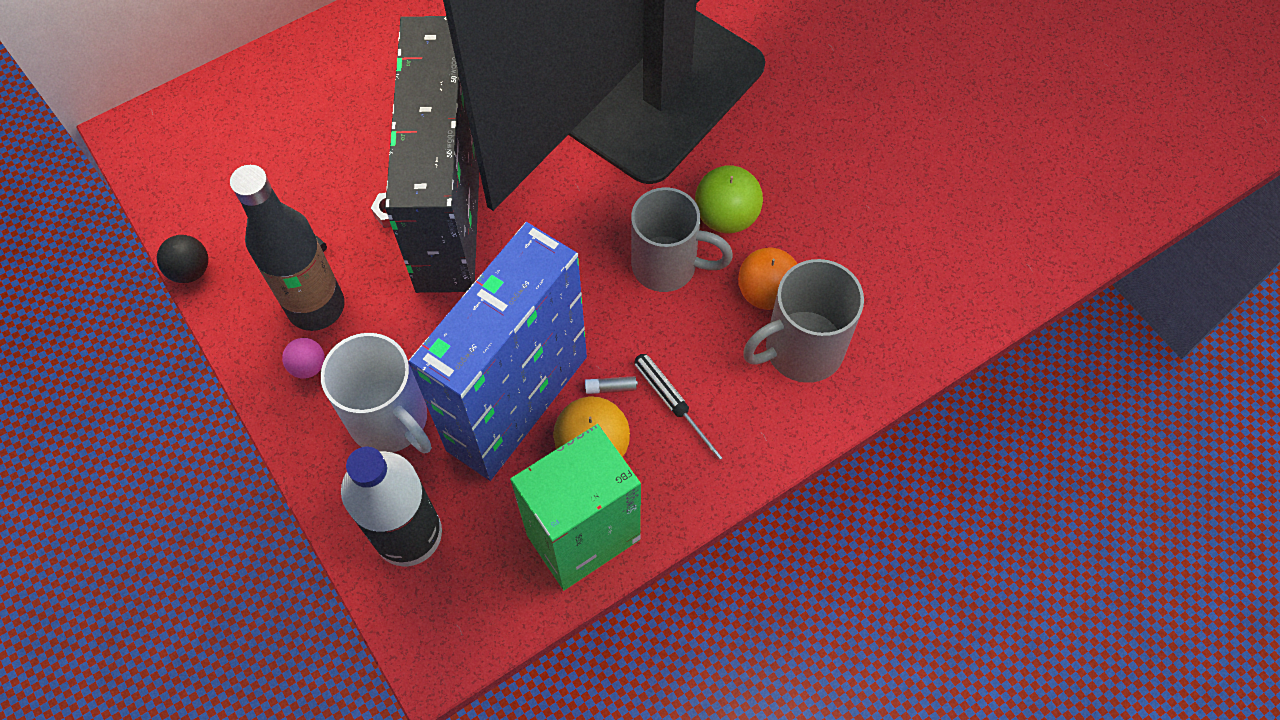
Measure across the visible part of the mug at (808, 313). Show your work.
Real span ≈ 12.2 cm
Opposite edges: (785, 376), (829, 261)
Span in the image = √((829 − 785)² + (376 − 261)²) = 123 px
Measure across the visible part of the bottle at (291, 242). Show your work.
Real span ≈ 5.8 cm
Opposite edges: (254, 261), (313, 232)
Span in the image = √((313 − 254)² + (261 − 232)²) = 66 px
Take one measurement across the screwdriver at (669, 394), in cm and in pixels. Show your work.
Real span ≈ 13.0 cm
Opposite edges: (638, 356), (721, 459)
Span in the image = √((721 − 638)² + (459 − 356)²) = 132 px
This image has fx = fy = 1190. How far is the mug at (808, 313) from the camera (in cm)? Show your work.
Distance = focal length × real span ÷ span in the image = 1190 × 12.2 ÷ 123 = 118.0 cm
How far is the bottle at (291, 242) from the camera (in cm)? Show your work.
Distance = focal length × real span ÷ span in the image = 1190 × 5.8 ÷ 66 = 104.6 cm
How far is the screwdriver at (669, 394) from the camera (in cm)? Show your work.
Distance = focal length × real span ÷ span in the image = 1190 × 13.0 ÷ 132 = 117.2 cm
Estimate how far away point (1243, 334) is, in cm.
225.7
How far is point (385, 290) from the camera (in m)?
1.22
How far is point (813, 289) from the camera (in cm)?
116.5
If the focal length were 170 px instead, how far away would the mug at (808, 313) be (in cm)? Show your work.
Distance = focal length × real span ÷ span in the image = 170 × 12.2 ÷ 123 = 16.9 cm
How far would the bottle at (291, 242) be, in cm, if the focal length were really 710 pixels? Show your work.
Distance = focal length × real span ÷ span in the image = 710 × 5.8 ÷ 66 = 62.4 cm
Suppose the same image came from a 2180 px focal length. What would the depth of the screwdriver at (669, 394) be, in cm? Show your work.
Distance = focal length × real span ÷ span in the image = 2180 × 13.0 ÷ 132 = 214.7 cm
